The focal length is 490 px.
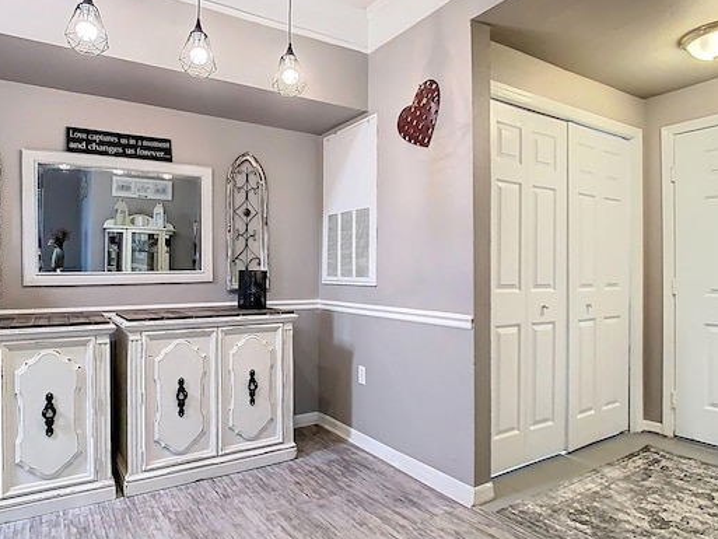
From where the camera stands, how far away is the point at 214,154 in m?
3.29

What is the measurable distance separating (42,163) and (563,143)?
3.06 metres

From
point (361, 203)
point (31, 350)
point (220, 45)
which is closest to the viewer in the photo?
point (31, 350)

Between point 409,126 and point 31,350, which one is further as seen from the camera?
point 409,126

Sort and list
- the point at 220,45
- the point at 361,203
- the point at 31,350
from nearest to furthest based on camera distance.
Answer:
the point at 31,350 < the point at 220,45 < the point at 361,203

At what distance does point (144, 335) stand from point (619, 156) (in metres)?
3.27

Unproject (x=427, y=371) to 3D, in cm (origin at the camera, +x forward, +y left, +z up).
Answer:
(272, -37, -56)

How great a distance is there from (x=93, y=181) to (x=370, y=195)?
169 cm

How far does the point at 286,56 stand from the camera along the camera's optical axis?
2.31 meters

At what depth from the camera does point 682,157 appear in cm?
345

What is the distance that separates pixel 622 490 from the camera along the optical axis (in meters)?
2.64

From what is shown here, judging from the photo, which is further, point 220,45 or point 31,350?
point 220,45

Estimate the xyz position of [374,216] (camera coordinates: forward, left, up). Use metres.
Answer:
(3.14, -0.09, 0.34)

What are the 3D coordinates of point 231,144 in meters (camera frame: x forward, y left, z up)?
(3.36, 0.88, 0.86)

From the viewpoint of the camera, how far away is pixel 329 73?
3.04 meters

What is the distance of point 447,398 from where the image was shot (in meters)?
2.59

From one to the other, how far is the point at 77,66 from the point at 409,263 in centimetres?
205

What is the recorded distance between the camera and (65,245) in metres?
2.76

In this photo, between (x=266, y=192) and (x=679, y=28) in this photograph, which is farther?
(x=266, y=192)

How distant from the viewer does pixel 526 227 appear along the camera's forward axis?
2.88m

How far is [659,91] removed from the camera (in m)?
3.49

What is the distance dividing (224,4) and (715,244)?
334 centimetres

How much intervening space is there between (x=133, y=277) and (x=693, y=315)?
367 cm
